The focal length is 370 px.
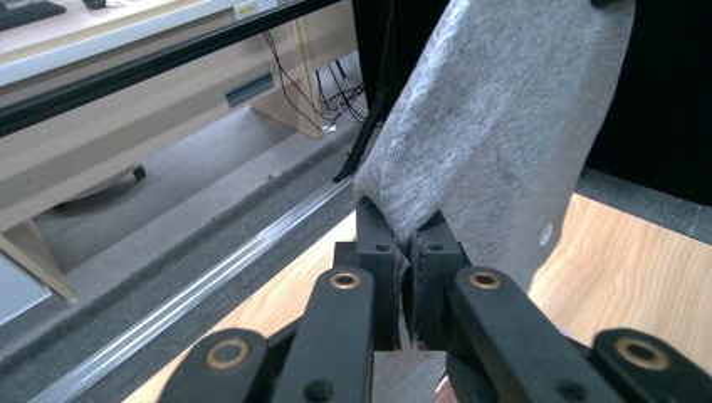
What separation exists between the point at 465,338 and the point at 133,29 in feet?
4.059

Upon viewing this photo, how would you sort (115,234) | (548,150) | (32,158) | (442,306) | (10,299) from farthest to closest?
(115,234)
(10,299)
(32,158)
(548,150)
(442,306)

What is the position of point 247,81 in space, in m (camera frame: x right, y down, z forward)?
(-0.414, -0.457, 1.381)

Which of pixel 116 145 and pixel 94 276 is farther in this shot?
pixel 94 276

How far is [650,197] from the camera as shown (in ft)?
4.219

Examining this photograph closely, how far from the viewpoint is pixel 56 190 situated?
107.1cm

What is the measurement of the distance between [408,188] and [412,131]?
0.61 inches

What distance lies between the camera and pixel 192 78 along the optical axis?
1.220m

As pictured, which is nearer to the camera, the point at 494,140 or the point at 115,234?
the point at 494,140

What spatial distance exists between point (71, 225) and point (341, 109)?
4.319 ft

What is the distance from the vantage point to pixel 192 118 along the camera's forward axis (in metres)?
1.280

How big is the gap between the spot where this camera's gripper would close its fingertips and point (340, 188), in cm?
137.9

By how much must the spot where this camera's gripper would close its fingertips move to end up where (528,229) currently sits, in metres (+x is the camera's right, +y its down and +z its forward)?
(0.078, 0.007, 0.071)

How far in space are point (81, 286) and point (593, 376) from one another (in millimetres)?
1582

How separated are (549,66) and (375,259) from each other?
0.105 metres

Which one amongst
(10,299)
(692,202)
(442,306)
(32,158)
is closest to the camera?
(442,306)

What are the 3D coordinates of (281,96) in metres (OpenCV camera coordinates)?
(-0.360, -0.502, 1.737)

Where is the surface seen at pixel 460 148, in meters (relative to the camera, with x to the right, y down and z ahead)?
(0.030, -0.015, 0.105)

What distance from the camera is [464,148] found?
106mm

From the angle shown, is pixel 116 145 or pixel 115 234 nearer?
pixel 116 145

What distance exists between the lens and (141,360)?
105.7cm

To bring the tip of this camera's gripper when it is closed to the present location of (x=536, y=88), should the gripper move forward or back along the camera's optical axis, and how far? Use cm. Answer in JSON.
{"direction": "forward", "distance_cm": 2.1}

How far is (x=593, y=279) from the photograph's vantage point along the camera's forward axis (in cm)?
43.7

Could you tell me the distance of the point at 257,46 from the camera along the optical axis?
4.416 ft

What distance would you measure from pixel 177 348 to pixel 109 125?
2.308ft

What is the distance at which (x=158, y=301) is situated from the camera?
3.871 feet

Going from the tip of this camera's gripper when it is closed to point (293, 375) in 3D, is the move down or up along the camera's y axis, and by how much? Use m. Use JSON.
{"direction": "down", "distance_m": 0.017}
